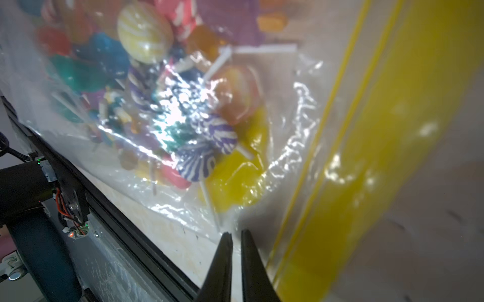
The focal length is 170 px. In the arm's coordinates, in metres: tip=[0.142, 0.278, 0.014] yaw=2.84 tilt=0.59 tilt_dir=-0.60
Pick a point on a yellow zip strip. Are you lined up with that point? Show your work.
Yellow zip strip: pixel (363, 11)
Going straight down, the gripper lands at: (238, 241)
Gap right in the picture: about 0.041 m
Gap up in the picture: about 0.095 m
Picture right, in the arm's axes = (cos(yaw), sin(yaw)) = (cos(2.84), sin(2.84)) = (-0.955, 0.297)
Picture up, in the arm's axes = (-sin(yaw), cos(yaw)) = (-0.297, -0.955)
Move = gap right * picture right + gap up * picture up = 0.041 * (-0.955, 0.297) + 0.095 * (-0.297, -0.955) = (-0.067, -0.079) m
Target = tip + move = (0.142, 0.278) + (-0.067, -0.079) = (0.075, 0.199) m
Length of the move = sqrt((-0.067)^2 + (-0.079)^2) = 0.104 m
Lined up (within 0.02 m)? 0.104 >= 0.02, so no
